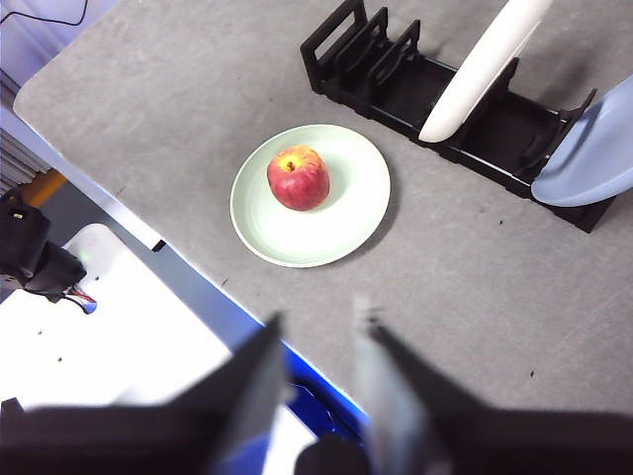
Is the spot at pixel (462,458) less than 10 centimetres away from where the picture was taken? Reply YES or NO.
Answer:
YES
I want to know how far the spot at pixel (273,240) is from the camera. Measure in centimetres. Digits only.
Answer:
54.3
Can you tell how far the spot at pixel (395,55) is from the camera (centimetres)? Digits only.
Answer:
56.8
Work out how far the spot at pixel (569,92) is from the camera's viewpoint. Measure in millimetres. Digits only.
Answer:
563
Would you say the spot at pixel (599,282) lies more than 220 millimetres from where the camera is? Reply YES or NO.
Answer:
YES
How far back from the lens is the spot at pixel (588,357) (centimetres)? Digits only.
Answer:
43.3
